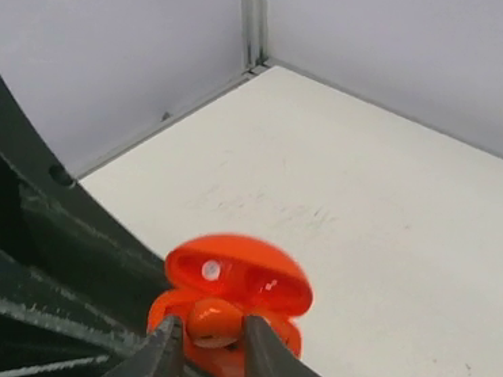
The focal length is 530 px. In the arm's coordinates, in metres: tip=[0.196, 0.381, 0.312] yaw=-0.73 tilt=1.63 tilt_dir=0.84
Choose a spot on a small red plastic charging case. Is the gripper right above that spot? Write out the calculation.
Small red plastic charging case: pixel (227, 278)
Where the gripper would land: (216, 345)
Offset right in the image ~ 0.003 m
Offset up in the image ~ 0.022 m
Image right, in the arm's axes = (cos(yaw), sin(yaw)) = (cos(-0.73), sin(-0.73)) = (0.745, -0.667)
Image up, in the arm's axes = (-sin(yaw), cos(yaw)) = (0.667, 0.745)
Move = offset right * image right + offset up * image up = 0.003 * (0.745, -0.667) + 0.022 * (0.667, 0.745) = (0.017, 0.014) m
Goal = tip + move = (0.196, 0.381) + (0.017, 0.014) = (0.213, 0.395) m
Distance to move = sqrt(0.017**2 + 0.014**2) = 0.022 m
Lined up (within 0.02 m)? 0.022 >= 0.02, so no
